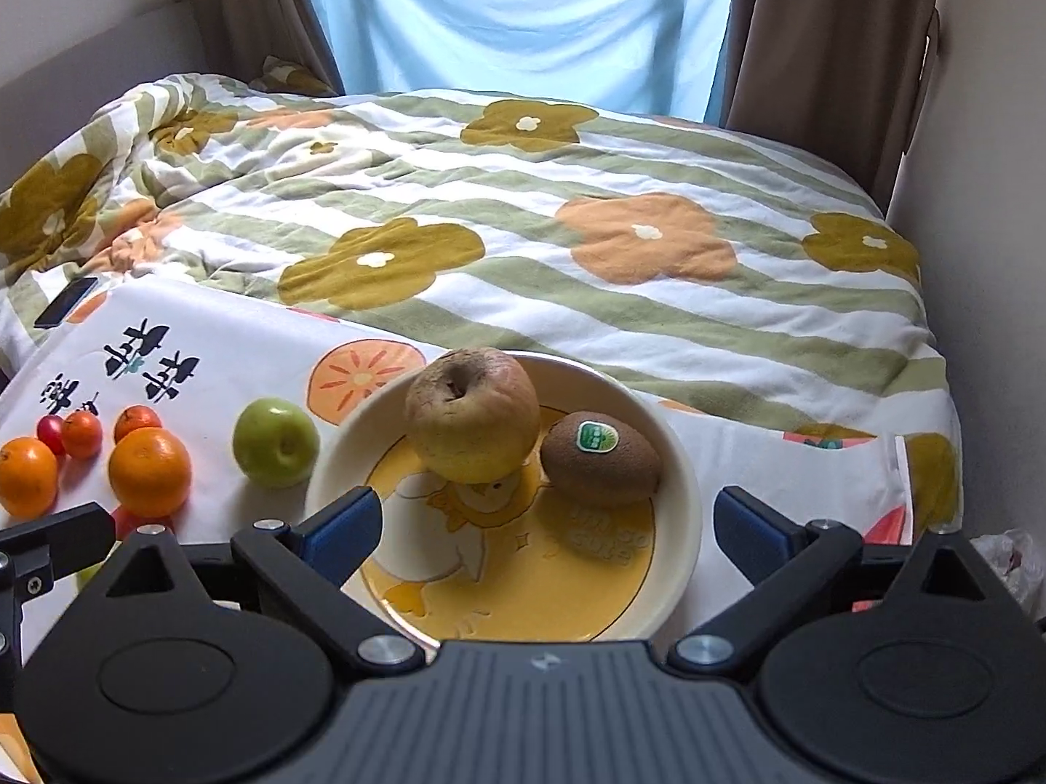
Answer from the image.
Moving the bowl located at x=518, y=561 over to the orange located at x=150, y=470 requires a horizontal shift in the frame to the left.
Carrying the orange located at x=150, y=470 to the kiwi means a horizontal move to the right in the frame.
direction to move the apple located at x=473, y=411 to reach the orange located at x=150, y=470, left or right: left
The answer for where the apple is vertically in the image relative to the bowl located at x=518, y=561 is up.
